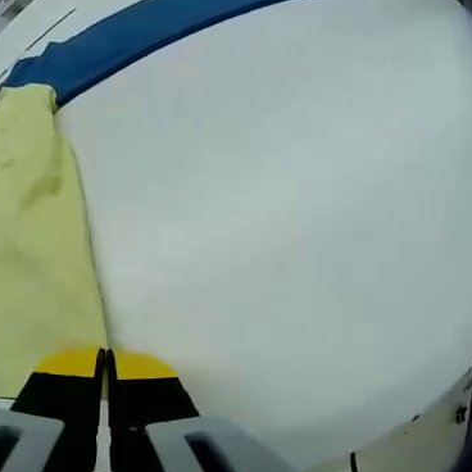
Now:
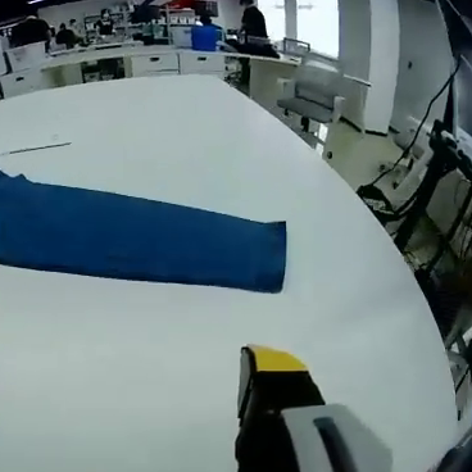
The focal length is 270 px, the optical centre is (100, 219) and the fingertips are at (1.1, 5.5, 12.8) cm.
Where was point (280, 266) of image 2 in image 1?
out of view
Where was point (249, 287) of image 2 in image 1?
out of view
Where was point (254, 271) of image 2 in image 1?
out of view
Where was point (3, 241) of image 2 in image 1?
[70, 78]
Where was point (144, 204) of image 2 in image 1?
out of view
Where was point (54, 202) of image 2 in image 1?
[95, 34]
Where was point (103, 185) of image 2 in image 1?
[131, 2]
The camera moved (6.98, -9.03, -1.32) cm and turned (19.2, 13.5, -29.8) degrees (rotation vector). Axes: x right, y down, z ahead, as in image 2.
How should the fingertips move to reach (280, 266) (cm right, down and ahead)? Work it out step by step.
In image 1: out of view, so can't triangulate
Depth ~ 19.7 cm
Right of the camera ~ 15.8 cm
Down from the camera ~ 4.1 cm
From the fingertips = (right, down, depth) - fingertips = (15.8, 4.1, 19.7) - (1.1, 5.5, 12.8) = (14.7, -1.4, 6.9) cm
Would closing now pinch that exact spot? no
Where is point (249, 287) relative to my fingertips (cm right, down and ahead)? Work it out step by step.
In image 1: out of view, so can't triangulate
Depth ~ 19.3 cm
Right of the camera ~ 12.2 cm
Down from the camera ~ 5.6 cm
From the fingertips = (right, down, depth) - fingertips = (12.2, 5.6, 19.3) - (1.1, 5.5, 12.8) = (11.1, 0.1, 6.5) cm
Would closing now pinch that exact spot? no
